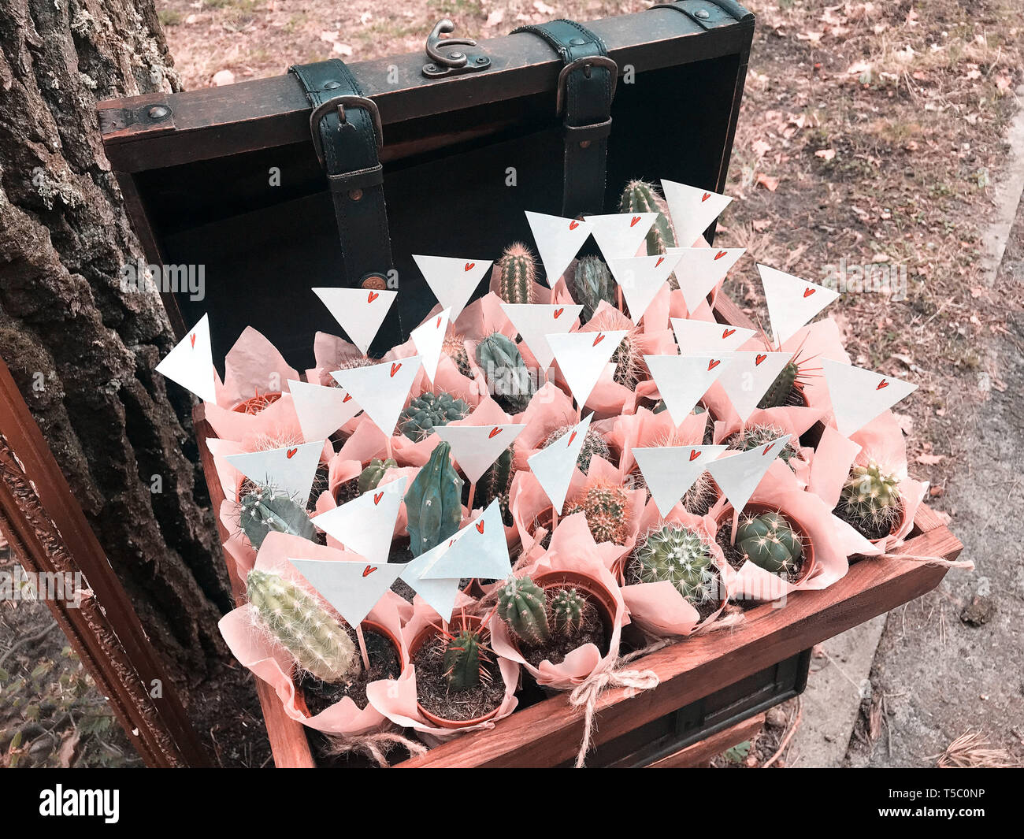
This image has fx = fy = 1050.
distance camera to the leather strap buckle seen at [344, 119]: 61.8 cm
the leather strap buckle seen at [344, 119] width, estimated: 4.2 cm
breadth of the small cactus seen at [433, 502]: 3.0 cm
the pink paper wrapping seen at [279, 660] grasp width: 10.7 cm
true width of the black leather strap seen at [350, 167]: 3.2 cm
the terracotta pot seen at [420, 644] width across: 5.5 cm
